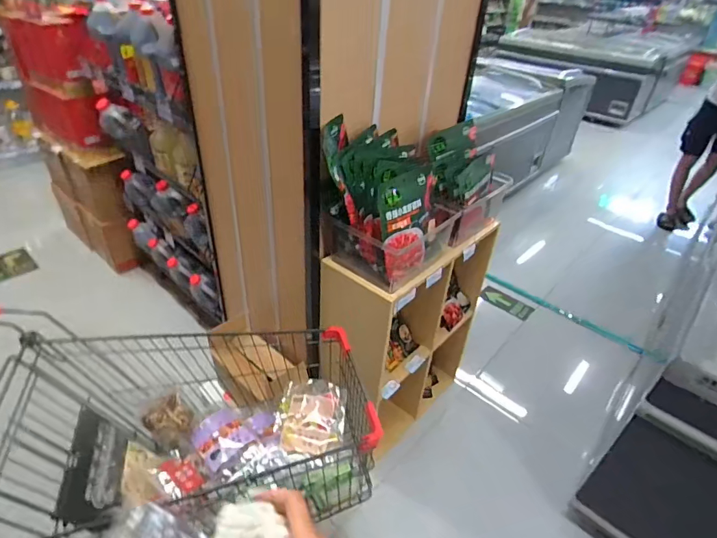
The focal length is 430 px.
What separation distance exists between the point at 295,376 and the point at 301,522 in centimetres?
76.7

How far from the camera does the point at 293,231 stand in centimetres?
122.4

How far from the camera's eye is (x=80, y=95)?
2076 millimetres

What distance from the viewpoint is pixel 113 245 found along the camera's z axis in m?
2.443

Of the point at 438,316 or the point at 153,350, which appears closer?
the point at 153,350

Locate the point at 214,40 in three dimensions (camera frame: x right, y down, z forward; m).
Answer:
(-0.380, -0.602, 1.122)

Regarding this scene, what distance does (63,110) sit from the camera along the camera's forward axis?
2.123 m

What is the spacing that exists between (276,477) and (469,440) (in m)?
1.037

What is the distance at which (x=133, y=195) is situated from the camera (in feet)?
6.871

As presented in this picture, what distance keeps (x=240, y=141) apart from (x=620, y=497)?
1581 millimetres

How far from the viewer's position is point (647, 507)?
1.267 m

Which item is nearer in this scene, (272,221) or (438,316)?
(272,221)

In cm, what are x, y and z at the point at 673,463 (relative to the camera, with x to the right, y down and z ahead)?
(84.4, 52.1, 113.9)

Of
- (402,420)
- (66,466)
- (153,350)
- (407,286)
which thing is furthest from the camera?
(402,420)

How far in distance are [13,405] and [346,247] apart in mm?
775

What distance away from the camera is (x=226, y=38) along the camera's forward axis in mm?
1090

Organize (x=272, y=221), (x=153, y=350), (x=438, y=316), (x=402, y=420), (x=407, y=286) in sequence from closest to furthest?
(x=153, y=350), (x=407, y=286), (x=272, y=221), (x=438, y=316), (x=402, y=420)

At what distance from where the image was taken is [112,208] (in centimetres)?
235.3

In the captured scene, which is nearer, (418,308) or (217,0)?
(217,0)

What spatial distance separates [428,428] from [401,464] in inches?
7.52

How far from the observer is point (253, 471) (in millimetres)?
952

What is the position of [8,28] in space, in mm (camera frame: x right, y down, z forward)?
(-1617, -1110, 1967)

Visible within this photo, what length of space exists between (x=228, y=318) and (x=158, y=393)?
2.465 feet
